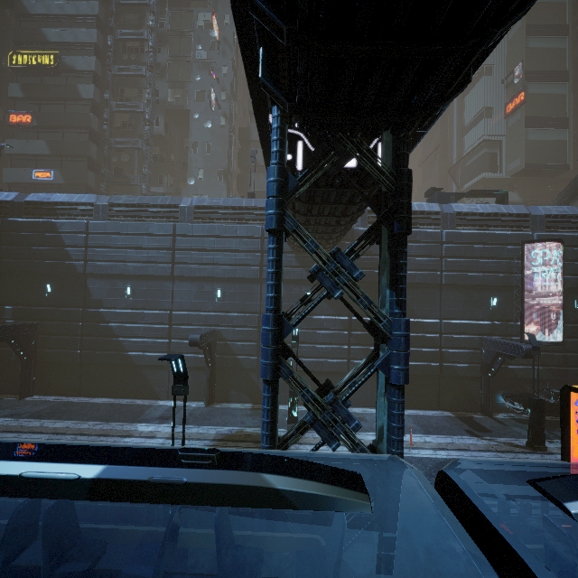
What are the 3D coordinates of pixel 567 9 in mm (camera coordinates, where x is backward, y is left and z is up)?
(-36875, -35550, 35665)

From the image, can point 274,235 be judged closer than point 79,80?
Yes

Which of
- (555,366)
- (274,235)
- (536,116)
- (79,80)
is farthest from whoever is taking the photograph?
(536,116)

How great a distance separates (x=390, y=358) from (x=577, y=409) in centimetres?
659

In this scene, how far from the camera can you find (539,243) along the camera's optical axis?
752 inches

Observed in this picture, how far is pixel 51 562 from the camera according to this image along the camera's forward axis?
349 centimetres

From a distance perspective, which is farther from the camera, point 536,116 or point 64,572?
point 536,116

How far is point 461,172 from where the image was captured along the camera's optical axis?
4534 centimetres

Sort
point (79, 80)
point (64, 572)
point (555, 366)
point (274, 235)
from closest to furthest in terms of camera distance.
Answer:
point (64, 572) → point (274, 235) → point (555, 366) → point (79, 80)

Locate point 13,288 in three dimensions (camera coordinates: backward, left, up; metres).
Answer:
(-19.83, 18.87, 0.03)

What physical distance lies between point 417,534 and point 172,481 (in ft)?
9.88

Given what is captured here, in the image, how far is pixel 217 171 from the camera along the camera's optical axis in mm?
32531

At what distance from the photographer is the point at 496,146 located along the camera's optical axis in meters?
39.7

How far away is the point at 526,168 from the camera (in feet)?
118

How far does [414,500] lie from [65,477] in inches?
156

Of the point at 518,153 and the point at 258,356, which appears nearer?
the point at 258,356

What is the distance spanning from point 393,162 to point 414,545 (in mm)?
6413

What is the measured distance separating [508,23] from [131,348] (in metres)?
21.8

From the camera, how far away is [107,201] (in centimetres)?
2052

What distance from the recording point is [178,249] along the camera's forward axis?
19.7 m

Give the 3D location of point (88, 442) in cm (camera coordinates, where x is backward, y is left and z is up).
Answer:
(-1361, 942, -721)

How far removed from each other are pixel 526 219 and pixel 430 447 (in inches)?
650

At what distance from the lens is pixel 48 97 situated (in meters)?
30.1
